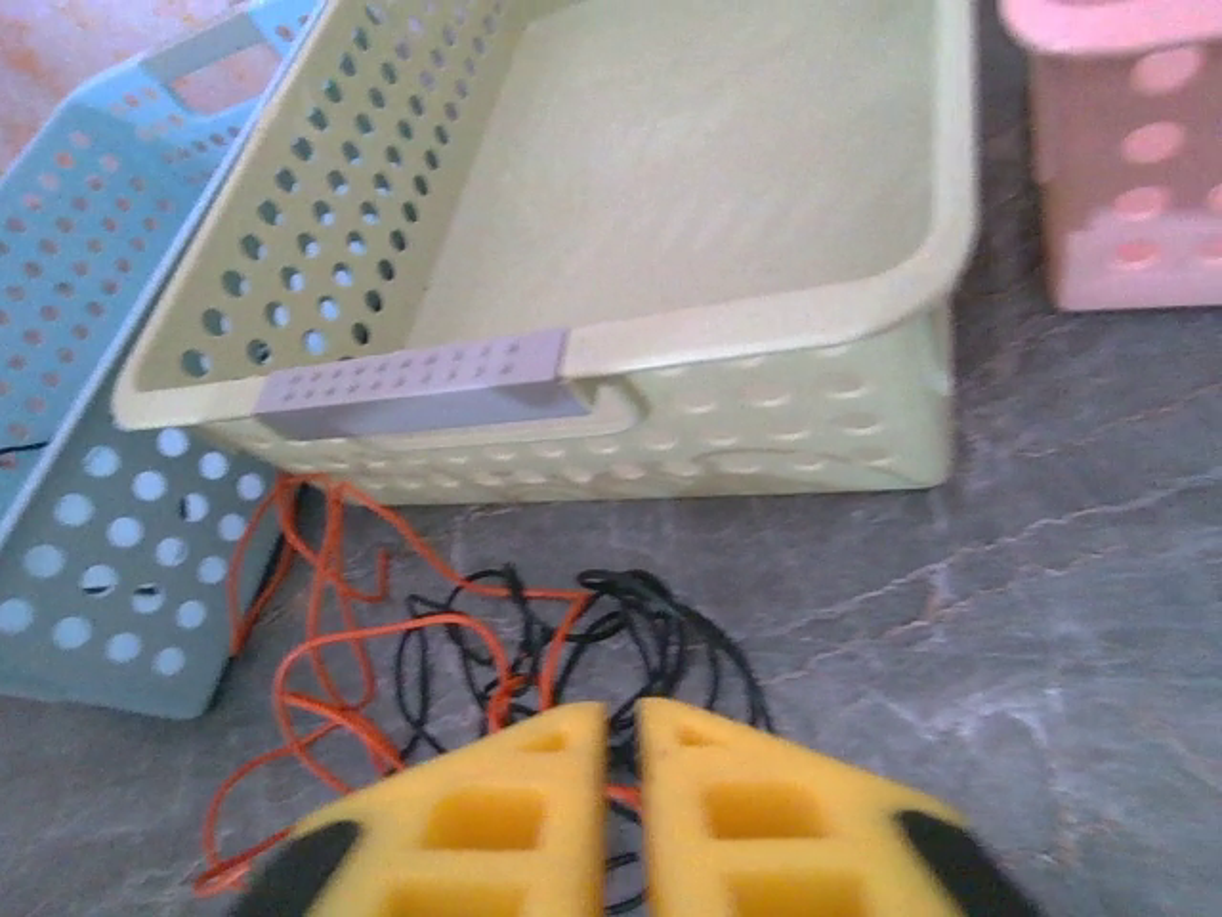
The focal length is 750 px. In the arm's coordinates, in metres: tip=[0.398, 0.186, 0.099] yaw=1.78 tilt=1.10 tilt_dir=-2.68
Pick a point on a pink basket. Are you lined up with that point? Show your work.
Pink basket: at (1127, 71)
Spot straight below the gripper: (792, 818)
Error right in the picture ≈ 0.087 m
Error up in the picture ≈ 0.092 m
Picture right, in the arm's axes = (cos(yaw), sin(yaw)) = (cos(1.78), sin(1.78)) = (-0.208, 0.978)
Picture up, in the arm's axes = (-sin(yaw), cos(yaw)) = (-0.978, -0.208)
Move = error right × picture right + error up × picture up = 0.087 × (-0.208, 0.978) + 0.092 × (-0.978, -0.208) = (-0.108, 0.066) m
New position = tip + move = (0.398, 0.186) + (-0.108, 0.066) = (0.290, 0.252) m
Distance to move = √((-0.108)² + 0.066²) = 0.127 m
Lined up (within 0.02 m)? 0.127 ≥ 0.02, so no
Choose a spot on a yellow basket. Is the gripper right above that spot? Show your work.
Yellow basket: at (527, 249)
Spot straight below the gripper: (792, 818)
Error right in the picture ≈ -0.072 m
Error up in the picture ≈ 0.197 m
Picture right, in the arm's axes = (cos(yaw), sin(yaw)) = (cos(1.78), sin(1.78)) = (-0.208, 0.978)
Picture up, in the arm's axes = (-sin(yaw), cos(yaw)) = (-0.978, -0.208)
Move = error right × picture right + error up × picture up = -0.072 × (-0.208, 0.978) + 0.197 × (-0.978, -0.208) = (-0.178, -0.111) m
New position = tip + move = (0.398, 0.186) + (-0.178, -0.111) = (0.220, 0.075) m
Distance to move = √((-0.178)² + (-0.111)²) = 0.210 m
Lined up (within 0.02 m)? 0.210 ≥ 0.02, so no
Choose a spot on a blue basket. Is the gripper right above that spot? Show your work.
Blue basket: at (121, 524)
Spot straight below the gripper: (792, 818)
Error right in the picture ≈ -0.167 m
Error up in the picture ≈ 0.077 m
Picture right, in the arm's axes = (cos(yaw), sin(yaw)) = (cos(1.78), sin(1.78)) = (-0.208, 0.978)
Picture up, in the arm's axes = (-sin(yaw), cos(yaw)) = (-0.978, -0.208)
Move = error right × picture right + error up × picture up = -0.167 × (-0.208, 0.978) + 0.077 × (-0.978, -0.208) = (-0.041, -0.179) m
New position = tip + move = (0.398, 0.186) + (-0.041, -0.179) = (0.357, 0.007) m
Distance to move = √((-0.041)² + (-0.179)²) = 0.184 m
Lined up (within 0.02 m)? 0.184 ≥ 0.02, so no
